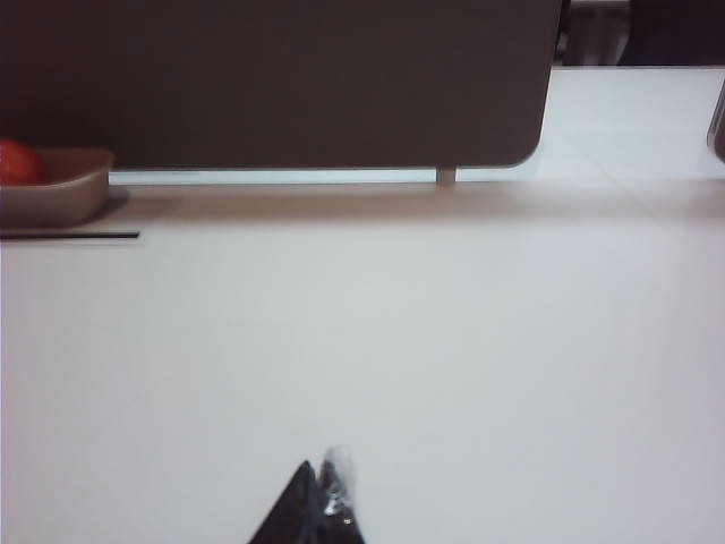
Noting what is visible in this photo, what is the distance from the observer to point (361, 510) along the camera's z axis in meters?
0.252

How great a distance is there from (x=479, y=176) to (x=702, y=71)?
3.178 feet

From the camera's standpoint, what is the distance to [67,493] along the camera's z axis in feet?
0.860

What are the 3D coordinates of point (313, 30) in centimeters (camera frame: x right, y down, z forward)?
(-5.6, -24.0, 51.7)

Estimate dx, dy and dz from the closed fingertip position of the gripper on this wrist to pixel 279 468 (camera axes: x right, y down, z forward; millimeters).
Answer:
(-39, 68, 178)

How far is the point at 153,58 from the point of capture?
53.5cm

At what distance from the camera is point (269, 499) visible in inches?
10.18

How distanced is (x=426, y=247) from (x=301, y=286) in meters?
0.129

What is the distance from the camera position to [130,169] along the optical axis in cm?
60.5

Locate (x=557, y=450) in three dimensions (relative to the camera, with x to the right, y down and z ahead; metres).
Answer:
(0.103, 0.099, 0.283)

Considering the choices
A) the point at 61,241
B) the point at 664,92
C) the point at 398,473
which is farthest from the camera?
the point at 664,92

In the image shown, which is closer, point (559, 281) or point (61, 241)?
point (559, 281)

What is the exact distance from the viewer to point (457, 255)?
18.61 inches

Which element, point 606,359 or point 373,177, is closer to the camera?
point 606,359

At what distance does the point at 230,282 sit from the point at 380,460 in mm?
219

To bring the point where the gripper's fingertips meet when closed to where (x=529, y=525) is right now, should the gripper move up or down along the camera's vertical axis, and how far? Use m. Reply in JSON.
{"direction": "down", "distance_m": 0.084}

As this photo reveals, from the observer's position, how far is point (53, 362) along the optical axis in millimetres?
349

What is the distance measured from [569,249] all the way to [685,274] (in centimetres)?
9.5

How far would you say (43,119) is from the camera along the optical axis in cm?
57.2

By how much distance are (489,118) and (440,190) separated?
97 mm

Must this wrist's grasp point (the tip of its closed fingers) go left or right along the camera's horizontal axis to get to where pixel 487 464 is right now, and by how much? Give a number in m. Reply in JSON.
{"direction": "right", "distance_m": 0.072}

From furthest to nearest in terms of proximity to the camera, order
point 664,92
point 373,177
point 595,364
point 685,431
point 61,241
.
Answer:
point 664,92 → point 373,177 → point 61,241 → point 595,364 → point 685,431

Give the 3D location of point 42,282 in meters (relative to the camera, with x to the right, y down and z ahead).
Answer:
(-0.275, 0.010, 0.437)

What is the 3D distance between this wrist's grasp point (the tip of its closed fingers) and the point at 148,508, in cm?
20.4

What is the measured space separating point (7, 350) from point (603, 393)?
0.399 metres

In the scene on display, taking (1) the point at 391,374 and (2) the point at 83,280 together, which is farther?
(2) the point at 83,280

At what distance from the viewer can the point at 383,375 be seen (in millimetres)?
335
